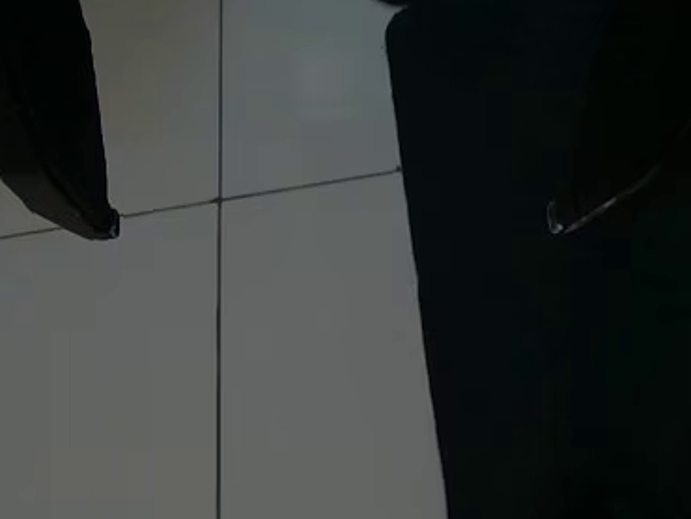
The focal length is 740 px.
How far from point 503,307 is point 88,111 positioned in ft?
1.094

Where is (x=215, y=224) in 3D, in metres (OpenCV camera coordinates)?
(-0.083, -0.023, 0.466)

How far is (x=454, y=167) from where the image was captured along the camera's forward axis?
1.485 ft

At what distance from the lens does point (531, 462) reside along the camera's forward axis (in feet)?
1.181

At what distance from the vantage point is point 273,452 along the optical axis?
0.384 m

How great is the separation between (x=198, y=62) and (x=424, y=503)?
13.97 inches

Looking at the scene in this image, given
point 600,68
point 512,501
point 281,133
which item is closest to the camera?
point 600,68

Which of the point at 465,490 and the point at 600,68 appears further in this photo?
the point at 465,490

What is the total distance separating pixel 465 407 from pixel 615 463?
7.3cm

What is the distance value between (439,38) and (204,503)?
332mm

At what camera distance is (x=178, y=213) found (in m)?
0.476

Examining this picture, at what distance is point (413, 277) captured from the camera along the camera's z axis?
42.2cm

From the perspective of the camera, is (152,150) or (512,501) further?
(152,150)

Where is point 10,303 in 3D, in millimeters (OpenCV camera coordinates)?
(-222, 28, 469)

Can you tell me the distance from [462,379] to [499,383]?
0.73 inches

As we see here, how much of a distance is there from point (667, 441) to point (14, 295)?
0.394m

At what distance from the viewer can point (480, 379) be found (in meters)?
0.385

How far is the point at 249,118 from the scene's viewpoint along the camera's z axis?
506mm

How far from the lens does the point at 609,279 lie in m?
0.401

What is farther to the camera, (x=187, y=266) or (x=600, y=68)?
(x=187, y=266)

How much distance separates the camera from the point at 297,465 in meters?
0.379

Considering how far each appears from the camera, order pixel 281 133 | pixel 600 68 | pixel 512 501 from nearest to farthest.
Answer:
pixel 600 68 < pixel 512 501 < pixel 281 133

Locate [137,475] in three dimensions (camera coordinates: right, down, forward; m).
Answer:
(-0.115, 0.119, 0.392)
